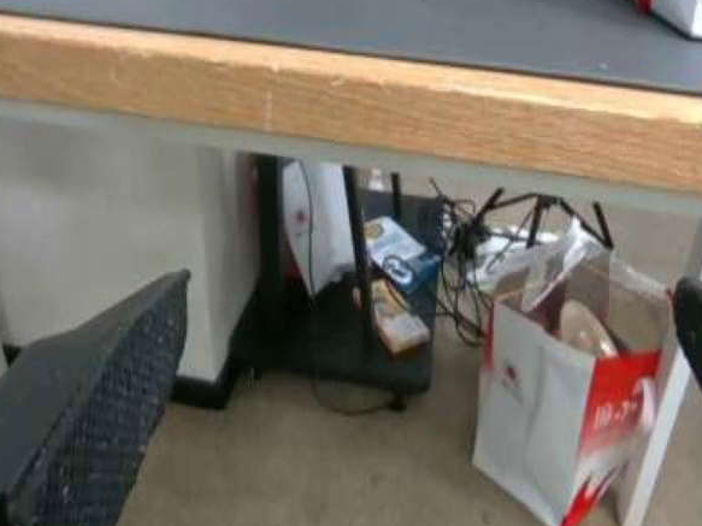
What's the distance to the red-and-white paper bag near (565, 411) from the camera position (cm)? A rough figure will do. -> 97 centimeters.
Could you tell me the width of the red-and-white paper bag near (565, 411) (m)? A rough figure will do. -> 0.29 meters.
